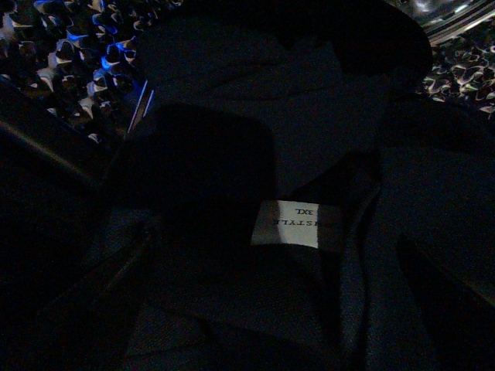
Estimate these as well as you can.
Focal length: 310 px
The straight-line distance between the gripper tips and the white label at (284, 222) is 5.4 centimetres.
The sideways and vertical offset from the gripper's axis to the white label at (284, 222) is 0.8 centimetres to the right and 2.5 centimetres down.
